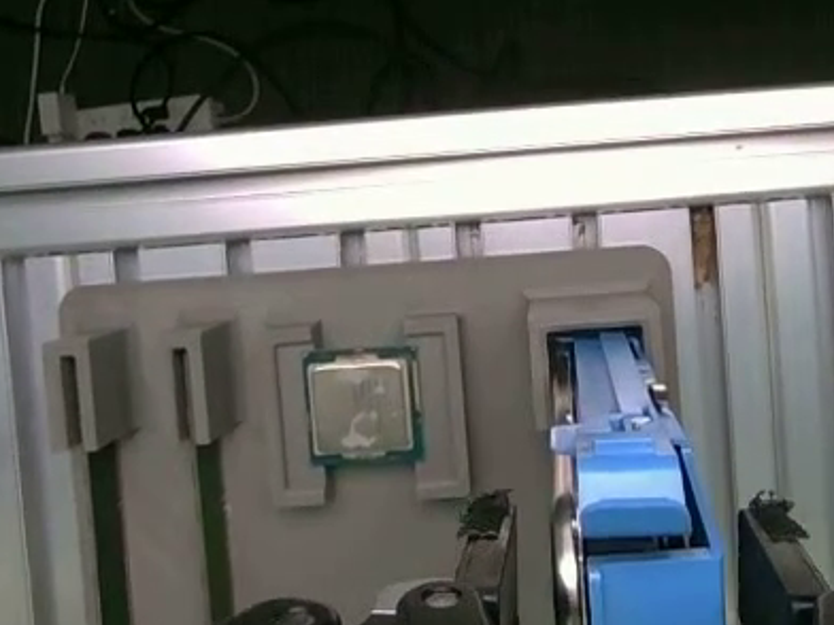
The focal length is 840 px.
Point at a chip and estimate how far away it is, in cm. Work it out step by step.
Location: (362, 407)
Opposite edges: (307, 410), (420, 403)
Apparent size = √((420 − 307)² + (410 − 403)²) = 113 px
Physical size ≈ 3.6 cm
Distance = focal length × physical size / apparent size = 840 × 3.6 / 113 = 26.8 cm
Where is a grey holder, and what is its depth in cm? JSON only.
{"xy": [179, 311], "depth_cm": 27.8}
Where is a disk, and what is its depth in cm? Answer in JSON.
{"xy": [626, 598], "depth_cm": 12.8}
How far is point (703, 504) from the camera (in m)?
0.134
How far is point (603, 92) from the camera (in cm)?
110.6
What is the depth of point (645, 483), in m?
0.131
